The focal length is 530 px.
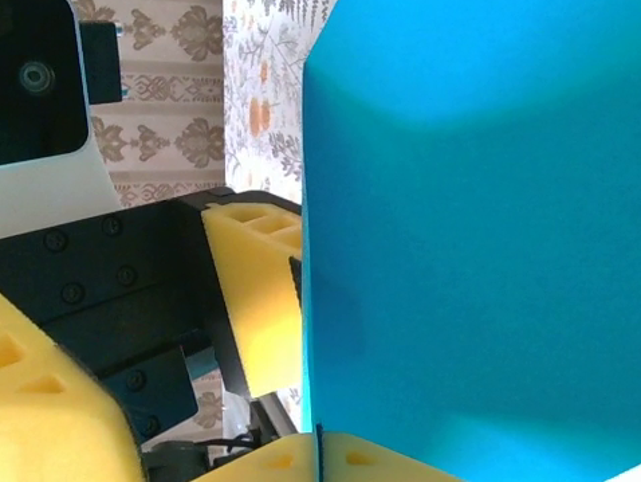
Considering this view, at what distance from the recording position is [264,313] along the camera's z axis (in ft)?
0.447

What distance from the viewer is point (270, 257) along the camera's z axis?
0.417 ft

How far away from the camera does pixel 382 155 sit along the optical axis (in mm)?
175

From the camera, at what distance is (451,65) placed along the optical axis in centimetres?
16.7

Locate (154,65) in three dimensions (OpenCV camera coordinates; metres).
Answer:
(-0.216, -0.229, 0.684)

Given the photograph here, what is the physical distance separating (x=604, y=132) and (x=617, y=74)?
0.050 feet

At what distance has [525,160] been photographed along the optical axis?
153mm

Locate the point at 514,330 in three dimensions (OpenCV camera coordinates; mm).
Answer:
(54, 25, 146)

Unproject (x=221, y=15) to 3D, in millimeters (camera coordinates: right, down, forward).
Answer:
(-131, -299, 701)

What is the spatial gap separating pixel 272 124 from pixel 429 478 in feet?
1.440

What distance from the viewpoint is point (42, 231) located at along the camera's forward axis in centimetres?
13.9

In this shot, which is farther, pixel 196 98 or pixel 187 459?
pixel 196 98

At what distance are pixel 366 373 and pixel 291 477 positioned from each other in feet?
0.260

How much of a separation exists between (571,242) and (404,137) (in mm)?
62

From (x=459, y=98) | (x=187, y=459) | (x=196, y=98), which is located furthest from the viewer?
(x=196, y=98)

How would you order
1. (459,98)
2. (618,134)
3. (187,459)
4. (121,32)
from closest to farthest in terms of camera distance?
(618,134)
(459,98)
(187,459)
(121,32)

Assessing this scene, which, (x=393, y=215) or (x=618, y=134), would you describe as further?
(x=393, y=215)

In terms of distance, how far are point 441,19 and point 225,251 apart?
10.0 cm

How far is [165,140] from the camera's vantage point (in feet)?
2.336

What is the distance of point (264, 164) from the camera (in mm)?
515

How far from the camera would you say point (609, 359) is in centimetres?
13.4

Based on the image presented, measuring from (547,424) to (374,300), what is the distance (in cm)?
5.8

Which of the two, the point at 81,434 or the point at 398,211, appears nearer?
the point at 81,434
